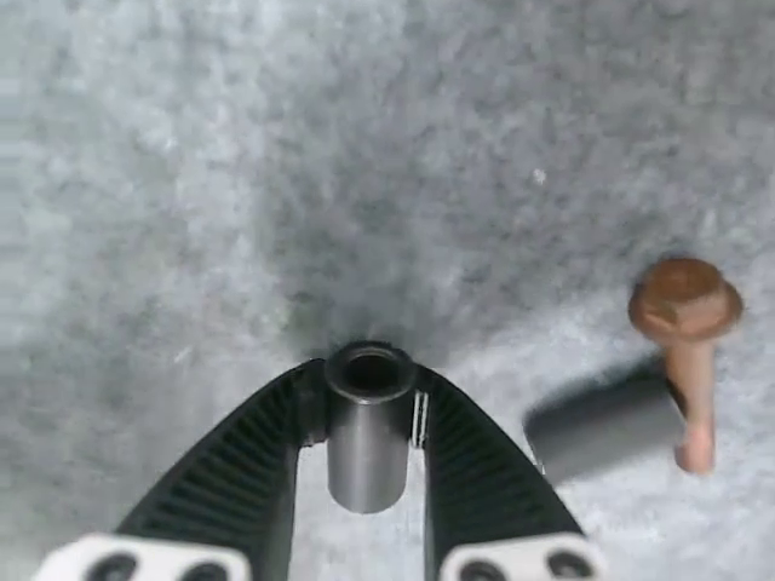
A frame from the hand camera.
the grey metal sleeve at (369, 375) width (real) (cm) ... 2
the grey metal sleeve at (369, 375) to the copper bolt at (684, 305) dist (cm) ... 7
